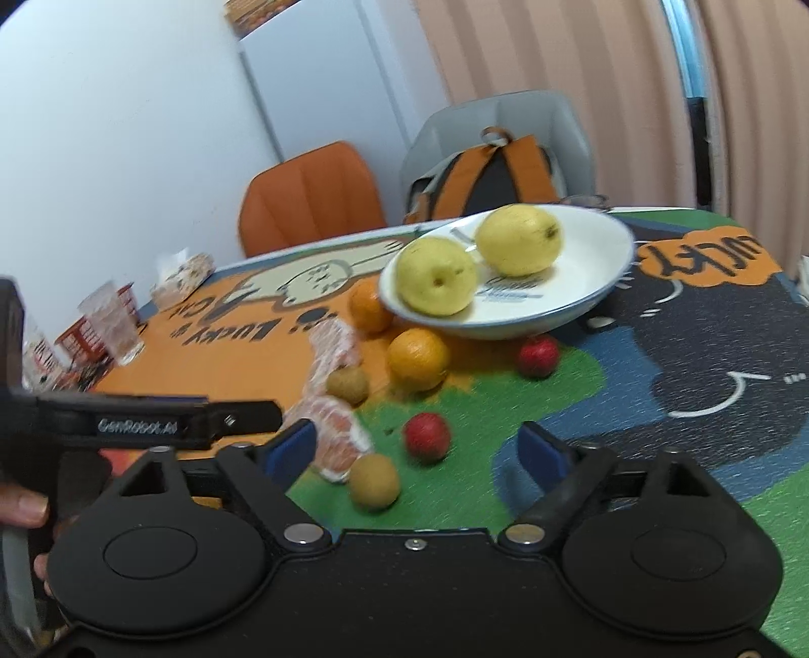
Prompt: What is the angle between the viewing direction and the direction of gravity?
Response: 59°

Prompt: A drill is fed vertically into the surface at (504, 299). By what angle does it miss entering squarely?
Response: 1°

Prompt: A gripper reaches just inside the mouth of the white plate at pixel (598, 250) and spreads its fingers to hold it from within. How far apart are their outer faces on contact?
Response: 19.0 centimetres

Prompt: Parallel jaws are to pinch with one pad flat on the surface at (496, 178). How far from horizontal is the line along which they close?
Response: 55°

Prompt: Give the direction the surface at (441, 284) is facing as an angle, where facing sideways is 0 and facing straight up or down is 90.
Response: 22°

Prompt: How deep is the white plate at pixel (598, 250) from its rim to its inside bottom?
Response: 3.4 centimetres

